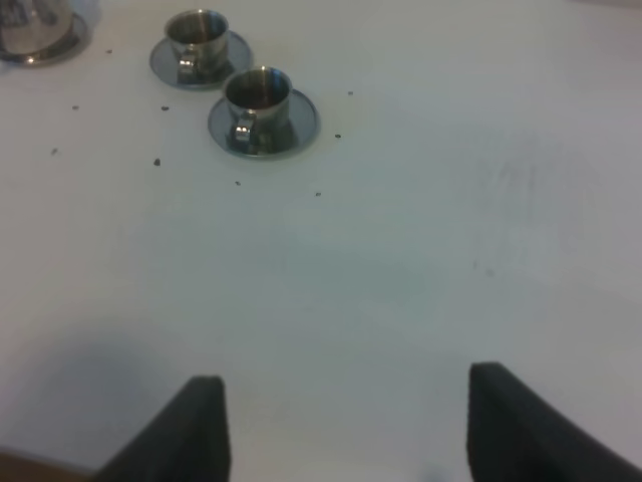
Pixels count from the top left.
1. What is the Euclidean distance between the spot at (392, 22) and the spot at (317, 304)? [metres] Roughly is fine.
Around 0.36 metres.
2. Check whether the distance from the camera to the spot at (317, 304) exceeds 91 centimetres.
No.
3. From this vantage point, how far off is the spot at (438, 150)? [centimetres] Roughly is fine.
Around 52 centimetres.
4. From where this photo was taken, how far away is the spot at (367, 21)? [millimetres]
Around 642 millimetres.
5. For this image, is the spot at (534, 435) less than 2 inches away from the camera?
No.
